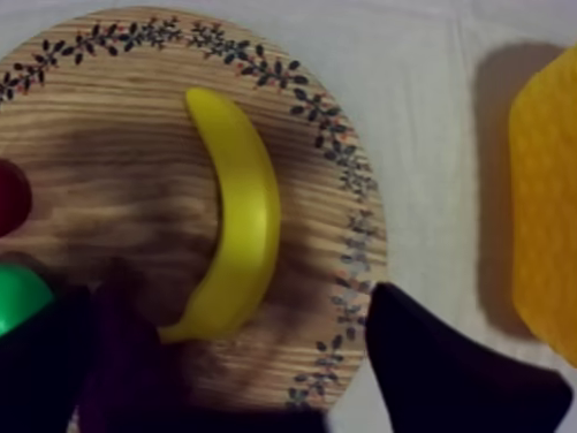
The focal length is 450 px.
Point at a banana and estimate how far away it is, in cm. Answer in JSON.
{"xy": [226, 296], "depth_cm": 22.8}
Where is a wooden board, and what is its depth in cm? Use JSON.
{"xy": [73, 108], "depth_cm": 25.1}
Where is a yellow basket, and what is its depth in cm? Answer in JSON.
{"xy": [568, 106], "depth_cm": 18.1}
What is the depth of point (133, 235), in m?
0.255
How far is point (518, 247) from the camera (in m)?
0.254
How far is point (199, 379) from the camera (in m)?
0.256
